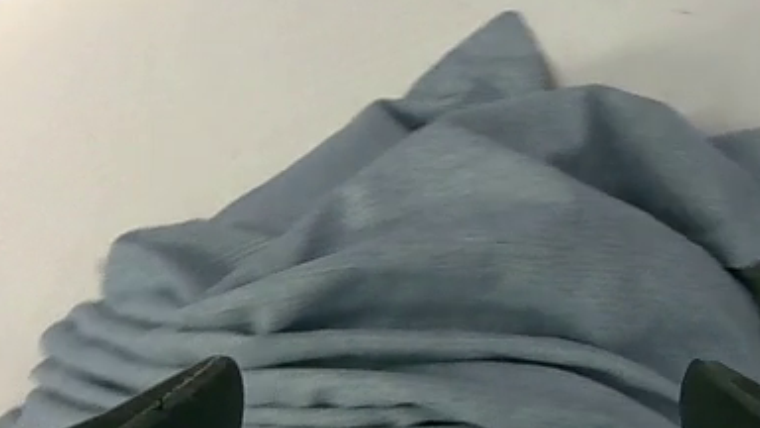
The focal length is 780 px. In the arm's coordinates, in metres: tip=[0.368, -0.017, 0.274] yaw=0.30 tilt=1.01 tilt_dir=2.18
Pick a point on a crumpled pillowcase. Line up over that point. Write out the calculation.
Crumpled pillowcase: at (466, 286)
Going straight down, the gripper lands at: (636, 341)
Error right in the picture ~ -0.048 m
Error up in the picture ~ 0.020 m
Picture right, in the arm's axes = (cos(yaw), sin(yaw)) = (cos(0.30), sin(0.30)) = (0.955, 0.296)
Picture up, in the arm's axes = (-sin(yaw), cos(yaw)) = (-0.296, 0.955)
Move = error right * picture right + error up * picture up = -0.048 * (0.955, 0.296) + 0.020 * (-0.296, 0.955) = (-0.052, 0.005) m
Target = tip + move = (0.368, -0.017) + (-0.052, 0.005) = (0.316, -0.012) m
Distance to move = sqrt((-0.052)**2 + 0.005**2) = 0.052 m
Already lined up (within 0.02 m)? 0.052 >= 0.02, so no
